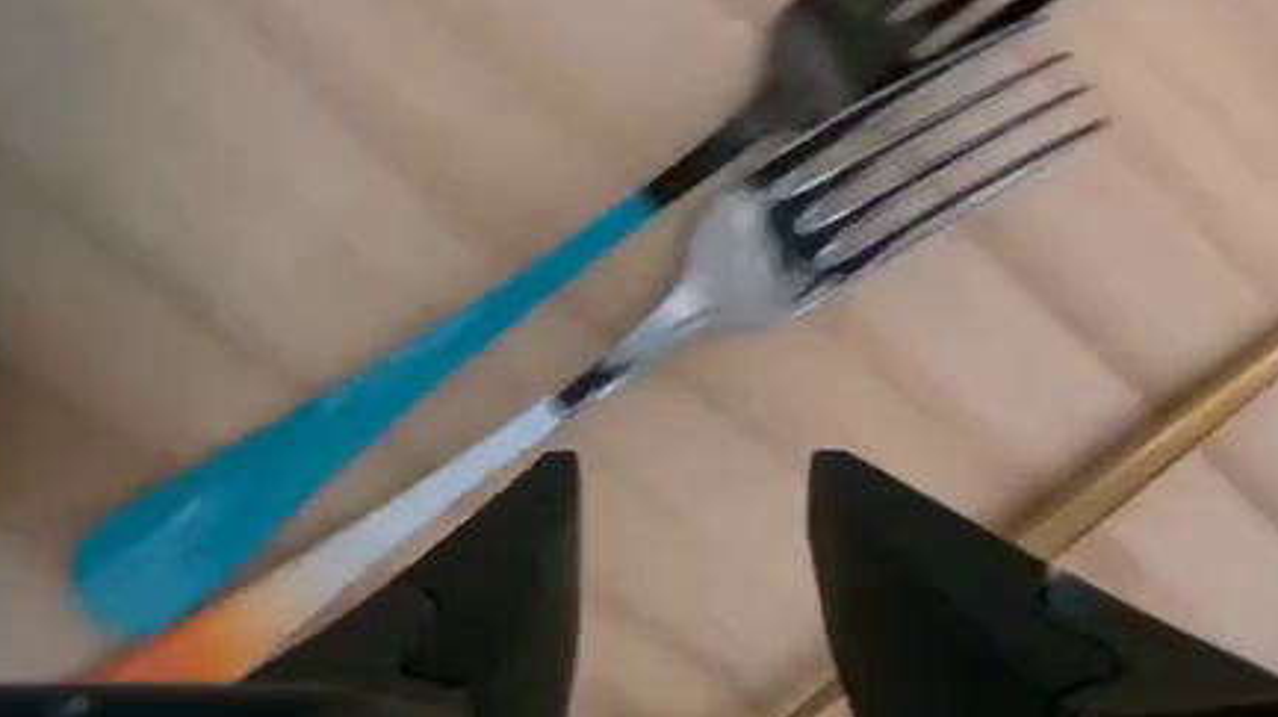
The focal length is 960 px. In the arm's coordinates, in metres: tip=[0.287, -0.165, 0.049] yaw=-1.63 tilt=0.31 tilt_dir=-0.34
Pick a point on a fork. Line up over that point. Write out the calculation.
Fork: pixel (883, 16)
Where the gripper would land: (651, 410)
Gap right in the image: about 0.039 m
Gap up in the image: about 0.066 m
Image right, in the arm's axes = (cos(yaw), sin(yaw)) = (cos(-1.63), sin(-1.63)) = (-0.059, -0.998)
Image up, in the arm's axes = (-sin(yaw), cos(yaw)) = (0.998, -0.059)
Move = gap right * image right + gap up * image up = 0.039 * (-0.059, -0.998) + 0.066 * (0.998, -0.059) = (0.064, -0.043) m
Goal = tip + move = (0.287, -0.165) + (0.064, -0.043) = (0.351, -0.208) m
Length of the move = sqrt(0.064^2 + (-0.043)^2) = 0.077 m
Lined up already (within 0.02 m)? 0.077 >= 0.02, so no
